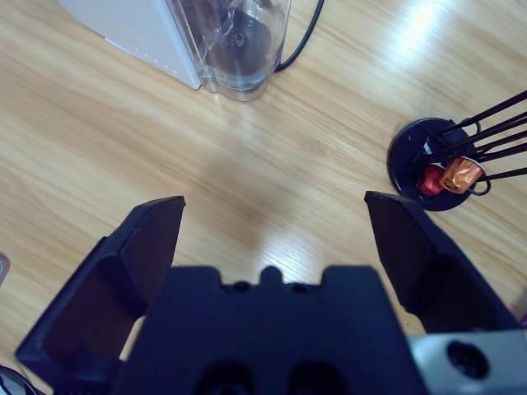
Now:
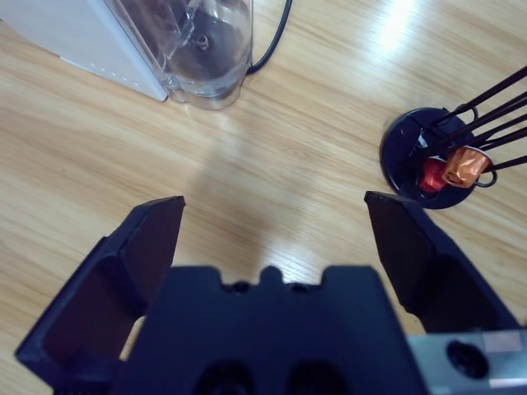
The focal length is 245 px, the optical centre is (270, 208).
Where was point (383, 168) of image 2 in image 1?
[389, 169]
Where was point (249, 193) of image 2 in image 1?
[266, 180]
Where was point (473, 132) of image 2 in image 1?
[475, 143]
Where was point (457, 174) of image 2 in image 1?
[453, 180]
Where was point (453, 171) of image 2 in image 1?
[450, 178]
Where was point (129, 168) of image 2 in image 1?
[161, 147]
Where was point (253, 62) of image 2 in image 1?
[281, 61]
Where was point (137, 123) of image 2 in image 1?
[171, 106]
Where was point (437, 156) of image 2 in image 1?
[439, 163]
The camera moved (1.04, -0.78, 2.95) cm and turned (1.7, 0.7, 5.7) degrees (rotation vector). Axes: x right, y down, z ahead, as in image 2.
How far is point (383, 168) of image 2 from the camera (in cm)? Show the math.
Same point in image 1: (389, 169)
Lens distortion: small
With the camera's turn undone = (389, 169) rotated by (-1.7, -0.7, -5.7) degrees = (381, 165)
Shift in y = 165 − 168 = -3 px, too small to triangulate
Estimated depth ≈ 26.2 cm
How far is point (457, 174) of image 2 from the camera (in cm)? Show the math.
Same point in image 1: (453, 180)
Lens distortion: small
With the camera's turn undone = (453, 180) rotated by (-1.7, -0.7, -5.7) degrees = (444, 170)
Shift in x = 444 − 457 = -13 px
Pixels from centre = 444 − 270 = 174 px
Depth = (focal length × move right − pixels from centre × move ahead) / shift = (245 × 1.04 − 174 × 2.95) / (-13) = (254.8 − 513.3) / (-13) = -258.5 / (-13) = 19.9 cm
